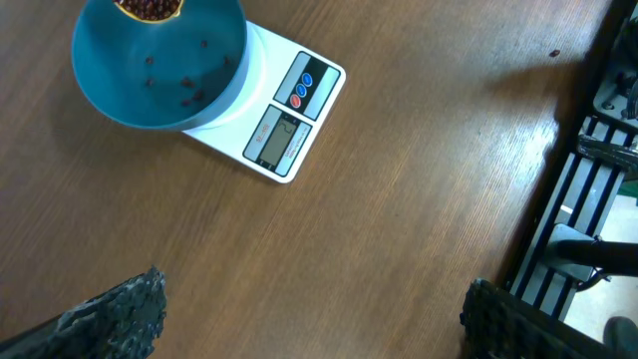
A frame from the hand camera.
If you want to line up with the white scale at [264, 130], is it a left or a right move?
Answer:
left
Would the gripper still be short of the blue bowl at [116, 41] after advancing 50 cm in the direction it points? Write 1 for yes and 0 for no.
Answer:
0
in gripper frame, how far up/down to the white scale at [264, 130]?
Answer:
down 0.038 m
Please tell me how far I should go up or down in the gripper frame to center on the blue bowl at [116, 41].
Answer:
up 0.055 m
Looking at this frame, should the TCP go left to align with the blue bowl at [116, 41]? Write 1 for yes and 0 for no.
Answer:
1
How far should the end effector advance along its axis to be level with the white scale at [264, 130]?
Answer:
0.283 m
